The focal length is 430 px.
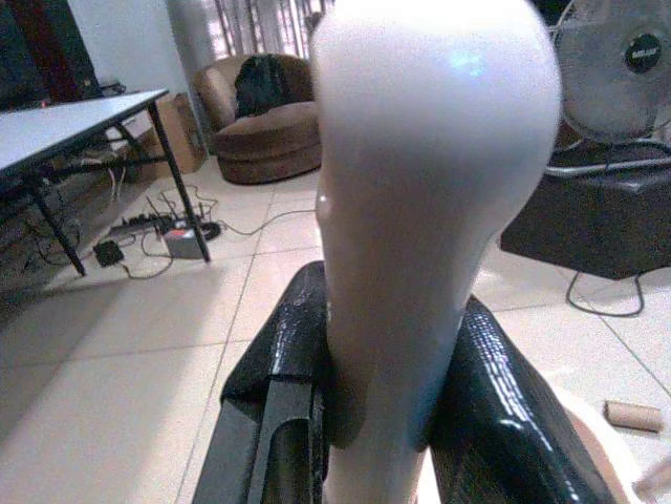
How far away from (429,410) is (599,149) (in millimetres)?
1475

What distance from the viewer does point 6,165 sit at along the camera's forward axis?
77.9cm

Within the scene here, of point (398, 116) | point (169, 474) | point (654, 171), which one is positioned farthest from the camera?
point (654, 171)

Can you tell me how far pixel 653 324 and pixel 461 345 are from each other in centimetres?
126.1

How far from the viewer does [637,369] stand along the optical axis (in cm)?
96.0

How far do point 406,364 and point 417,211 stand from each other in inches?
0.86

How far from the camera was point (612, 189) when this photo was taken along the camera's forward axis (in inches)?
44.38

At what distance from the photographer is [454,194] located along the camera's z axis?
6.0 cm

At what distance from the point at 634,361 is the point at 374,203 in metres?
1.164

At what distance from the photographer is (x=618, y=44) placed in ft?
3.505

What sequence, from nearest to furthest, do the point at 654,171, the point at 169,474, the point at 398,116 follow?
1. the point at 398,116
2. the point at 169,474
3. the point at 654,171

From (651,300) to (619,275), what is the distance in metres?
0.109

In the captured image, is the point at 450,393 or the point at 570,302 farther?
the point at 570,302

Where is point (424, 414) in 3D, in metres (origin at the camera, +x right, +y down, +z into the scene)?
(0.014, 0.026, 0.069)

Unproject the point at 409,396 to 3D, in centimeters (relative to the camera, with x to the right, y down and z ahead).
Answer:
(1.0, 2.1, 6.4)

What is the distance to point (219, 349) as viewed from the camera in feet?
3.992

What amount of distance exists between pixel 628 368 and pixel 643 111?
67.7cm

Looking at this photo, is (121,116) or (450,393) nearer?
(450,393)

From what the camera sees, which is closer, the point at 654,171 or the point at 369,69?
the point at 369,69

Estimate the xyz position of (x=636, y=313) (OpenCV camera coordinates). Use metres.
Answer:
(0.768, 0.154, 1.097)

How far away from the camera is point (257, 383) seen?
60 millimetres

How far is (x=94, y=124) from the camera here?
1021 millimetres

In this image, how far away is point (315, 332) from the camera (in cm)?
6.5
